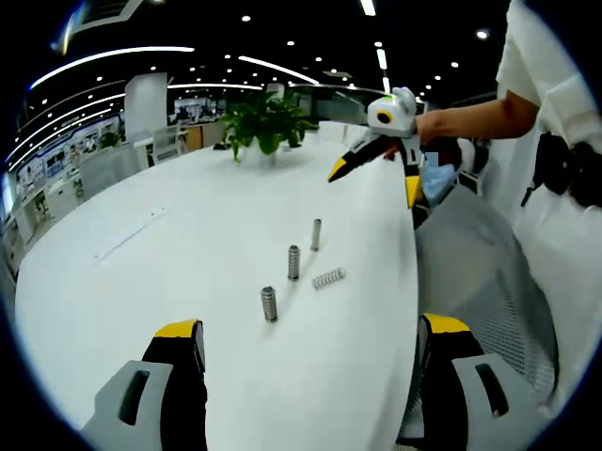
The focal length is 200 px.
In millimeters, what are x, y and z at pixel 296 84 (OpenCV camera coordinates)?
(-369, -4580, 5086)

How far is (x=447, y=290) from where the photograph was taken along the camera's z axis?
0.865 feet

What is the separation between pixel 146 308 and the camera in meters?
0.203

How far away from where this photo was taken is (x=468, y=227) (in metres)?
0.284

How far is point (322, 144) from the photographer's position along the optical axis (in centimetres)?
128.2

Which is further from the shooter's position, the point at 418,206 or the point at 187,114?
the point at 187,114

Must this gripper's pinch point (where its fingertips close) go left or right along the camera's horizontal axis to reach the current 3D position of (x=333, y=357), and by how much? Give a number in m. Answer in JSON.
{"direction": "right", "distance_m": 0.025}

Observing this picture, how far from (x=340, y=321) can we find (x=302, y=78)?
659.1cm

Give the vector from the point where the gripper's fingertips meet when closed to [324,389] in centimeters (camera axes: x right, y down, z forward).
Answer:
(1.4, 11.1, 4.4)

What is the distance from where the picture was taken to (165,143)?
2.161 meters

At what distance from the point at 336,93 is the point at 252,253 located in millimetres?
6172

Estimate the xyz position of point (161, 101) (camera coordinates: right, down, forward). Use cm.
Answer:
(-399.8, -345.2, 345.0)

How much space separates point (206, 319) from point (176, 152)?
3.134 meters

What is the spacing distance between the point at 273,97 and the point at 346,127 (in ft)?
3.324

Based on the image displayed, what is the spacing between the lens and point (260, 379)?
0.164 meters

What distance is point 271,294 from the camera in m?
0.200

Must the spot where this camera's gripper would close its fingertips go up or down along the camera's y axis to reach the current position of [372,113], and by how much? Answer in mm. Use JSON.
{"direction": "up", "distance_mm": 250}

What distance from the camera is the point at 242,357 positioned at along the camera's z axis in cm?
18.3

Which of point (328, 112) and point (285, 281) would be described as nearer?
point (285, 281)

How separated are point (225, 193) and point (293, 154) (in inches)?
21.14

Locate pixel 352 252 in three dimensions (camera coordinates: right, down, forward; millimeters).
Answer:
(80, 43, 356)

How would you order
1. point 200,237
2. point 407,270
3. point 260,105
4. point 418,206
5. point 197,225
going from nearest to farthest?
point 407,270, point 200,237, point 197,225, point 260,105, point 418,206

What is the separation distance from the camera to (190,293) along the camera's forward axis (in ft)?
0.803

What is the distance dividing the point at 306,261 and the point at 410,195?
0.195 m

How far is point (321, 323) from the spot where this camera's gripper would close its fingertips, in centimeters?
13.3

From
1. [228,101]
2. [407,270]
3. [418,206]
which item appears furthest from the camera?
[228,101]

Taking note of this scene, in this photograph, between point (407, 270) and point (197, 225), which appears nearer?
point (407, 270)
